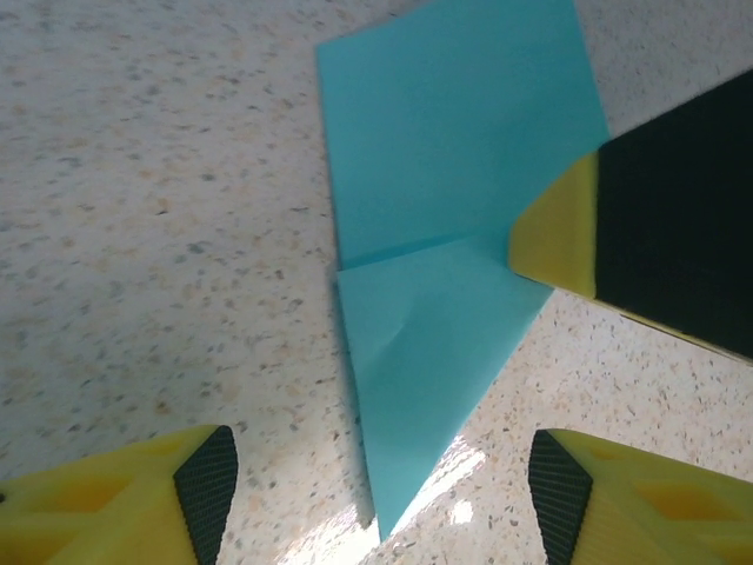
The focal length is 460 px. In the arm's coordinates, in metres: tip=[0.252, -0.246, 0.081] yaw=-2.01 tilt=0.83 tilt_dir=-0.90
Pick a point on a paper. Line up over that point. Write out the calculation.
Paper: pixel (447, 224)
Spot straight below the gripper: (293, 429)
Error right in the image ~ 0.054 m
Error up in the image ~ 0.077 m
Image right, in the arm's axes = (cos(yaw), sin(yaw)) = (cos(-2.01), sin(-2.01)) = (-0.425, -0.905)
Image up, in the arm's axes = (-sin(yaw), cos(yaw)) = (0.905, -0.425)
Move = error right * image right + error up * image up = 0.054 * (-0.425, -0.905) + 0.077 * (0.905, -0.425) = (0.047, -0.082) m
New position = tip + move = (0.252, -0.246) + (0.047, -0.082) = (0.299, -0.328) m
Distance to move = sqrt(0.047**2 + (-0.082)**2) = 0.095 m
Already lined up (within 0.02 m)? 0.095 >= 0.02, so no
